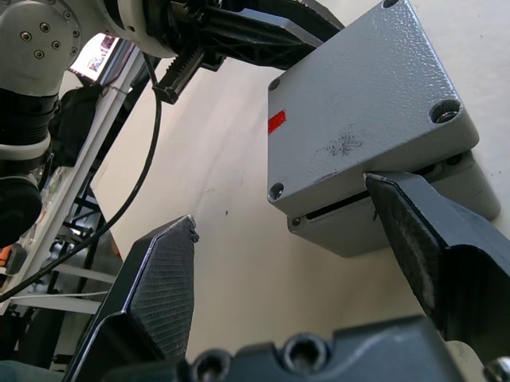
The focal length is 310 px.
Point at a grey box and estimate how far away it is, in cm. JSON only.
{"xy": [360, 107], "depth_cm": 10.7}
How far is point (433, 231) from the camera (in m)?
0.064
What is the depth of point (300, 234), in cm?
12.7
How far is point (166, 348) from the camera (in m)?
0.072
